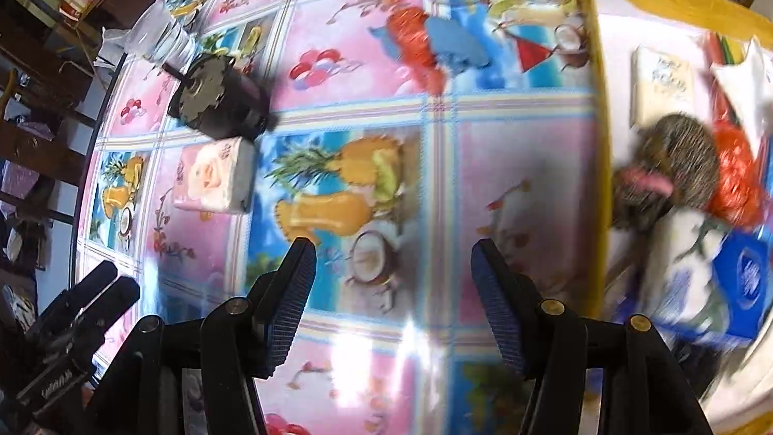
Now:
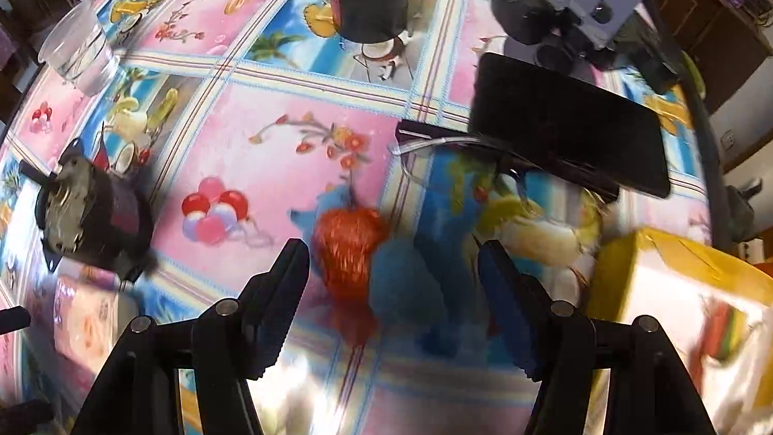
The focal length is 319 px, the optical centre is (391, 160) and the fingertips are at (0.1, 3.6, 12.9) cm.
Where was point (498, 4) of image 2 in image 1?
out of view
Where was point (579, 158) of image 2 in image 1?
out of view
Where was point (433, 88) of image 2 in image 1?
out of view
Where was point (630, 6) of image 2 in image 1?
out of view
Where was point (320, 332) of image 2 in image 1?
[410, 98]
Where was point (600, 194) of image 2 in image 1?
out of view
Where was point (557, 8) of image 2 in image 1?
out of view
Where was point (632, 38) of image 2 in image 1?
out of view
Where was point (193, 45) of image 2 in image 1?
[256, 2]
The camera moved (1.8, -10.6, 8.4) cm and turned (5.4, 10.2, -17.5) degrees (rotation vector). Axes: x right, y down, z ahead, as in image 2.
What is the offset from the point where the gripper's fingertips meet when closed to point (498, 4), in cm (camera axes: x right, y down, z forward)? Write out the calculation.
Match in image 1: out of view, so can't triangulate
Depth by eye ≈ 22.6 cm
Right of the camera ≈ 8.7 cm
Down from the camera ≈ -12.7 cm
From the fingertips = (right, down, depth) - fingertips = (8.7, -12.7, 22.6) - (0.1, 3.6, 12.9) = (8.6, -16.3, 9.7) cm
If I closed now, would that point be between the fingertips? no
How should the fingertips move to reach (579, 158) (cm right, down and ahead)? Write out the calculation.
Match in image 1: out of view, so can't triangulate
Depth by eye ≈ 17.3 cm
Right of the camera ≈ 11.6 cm
Down from the camera ≈ -0.1 cm
From the fingertips = (right, down, depth) - fingertips = (11.6, -0.1, 17.3) - (0.1, 3.6, 12.9) = (11.5, -3.7, 4.4) cm
If I closed now, would that point be between the fingertips? no
